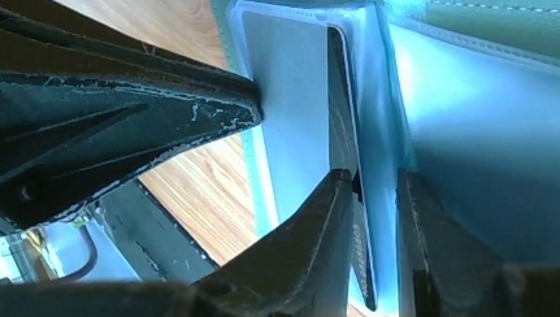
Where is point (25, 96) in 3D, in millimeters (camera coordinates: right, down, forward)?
(-68, -17, 162)

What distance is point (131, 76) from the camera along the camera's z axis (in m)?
0.161

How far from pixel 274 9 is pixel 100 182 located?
0.079 meters

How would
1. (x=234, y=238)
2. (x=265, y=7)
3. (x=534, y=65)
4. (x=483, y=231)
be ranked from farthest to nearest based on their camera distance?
1. (x=234, y=238)
2. (x=265, y=7)
3. (x=483, y=231)
4. (x=534, y=65)

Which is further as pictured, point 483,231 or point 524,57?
point 483,231

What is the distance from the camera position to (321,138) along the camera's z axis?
0.523 feet

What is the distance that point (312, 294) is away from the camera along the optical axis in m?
0.075

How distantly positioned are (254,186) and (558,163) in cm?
14.8

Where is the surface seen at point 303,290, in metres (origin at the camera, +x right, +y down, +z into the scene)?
(0.003, 0.017, 0.072)

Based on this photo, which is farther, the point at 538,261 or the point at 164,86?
the point at 164,86

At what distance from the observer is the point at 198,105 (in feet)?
0.574

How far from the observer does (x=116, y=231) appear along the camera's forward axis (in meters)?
0.474

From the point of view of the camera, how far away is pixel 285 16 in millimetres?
154

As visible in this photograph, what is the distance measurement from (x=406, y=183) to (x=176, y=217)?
24.6 cm

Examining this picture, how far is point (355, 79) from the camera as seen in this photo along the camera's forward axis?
0.138m

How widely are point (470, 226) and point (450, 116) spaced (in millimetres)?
27

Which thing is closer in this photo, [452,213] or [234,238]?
[452,213]

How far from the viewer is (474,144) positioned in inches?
4.68

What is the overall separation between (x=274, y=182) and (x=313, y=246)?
0.343ft

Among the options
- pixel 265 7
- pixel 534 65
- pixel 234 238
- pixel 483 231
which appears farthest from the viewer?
pixel 234 238

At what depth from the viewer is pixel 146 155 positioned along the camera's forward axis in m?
0.188

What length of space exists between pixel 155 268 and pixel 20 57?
0.291 meters

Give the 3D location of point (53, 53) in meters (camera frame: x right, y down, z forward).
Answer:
(-0.058, -0.028, 0.154)
